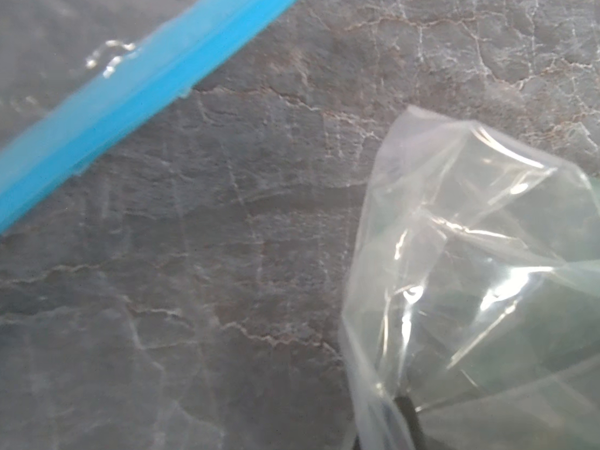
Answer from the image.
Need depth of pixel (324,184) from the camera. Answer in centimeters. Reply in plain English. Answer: The estimated depth of pixel (324,184) from the camera is 12.2cm.
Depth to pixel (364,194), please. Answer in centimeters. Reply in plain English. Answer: Measured from the camera, pixel (364,194) is 12.2cm away.
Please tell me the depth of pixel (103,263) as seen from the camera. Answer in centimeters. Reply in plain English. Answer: The depth of pixel (103,263) is 11.8cm.
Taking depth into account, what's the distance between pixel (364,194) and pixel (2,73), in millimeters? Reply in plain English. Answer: The distance separating pixel (364,194) and pixel (2,73) is roughly 106mm.
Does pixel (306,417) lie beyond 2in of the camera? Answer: yes
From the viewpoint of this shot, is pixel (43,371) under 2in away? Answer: no
